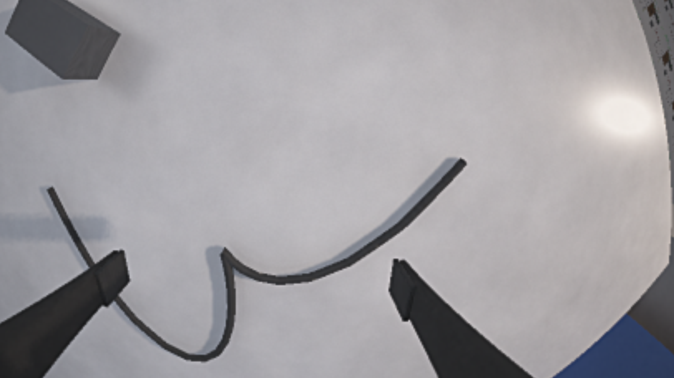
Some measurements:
Q1. Hey, is the block @ [60, 35] within 0.092 m of your fingertips right now?
[A] No
[B] Yes
A1. A

Q2. Are my fingertips within 0.08 m of the surface at [517, 141]?
[A] No
[B] Yes
A2. A

Q3. How far left or right should I steer the arm to line up with the surface at [361, 251]?
[A] 0.053 m to the left
[B] 0.053 m to the right
A3. B

Q4. Find the depth of the surface at [361, 251].
[A] 0.085 m
[B] 0.183 m
A4. B

